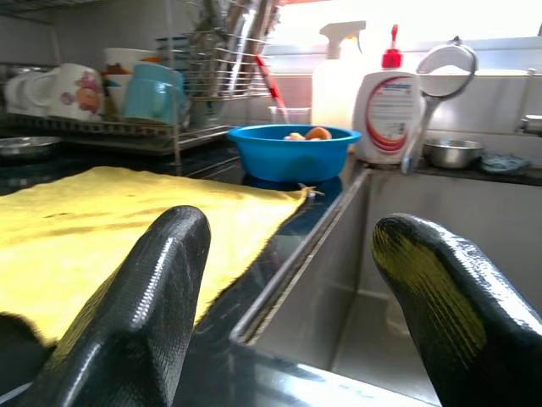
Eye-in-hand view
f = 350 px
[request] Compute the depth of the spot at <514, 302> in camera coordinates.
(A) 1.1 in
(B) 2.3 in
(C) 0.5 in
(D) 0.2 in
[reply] (B) 2.3 in
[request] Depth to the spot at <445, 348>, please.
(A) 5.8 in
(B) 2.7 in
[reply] (B) 2.7 in
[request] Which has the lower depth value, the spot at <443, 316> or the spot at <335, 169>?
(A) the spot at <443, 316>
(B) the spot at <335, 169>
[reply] (A) the spot at <443, 316>
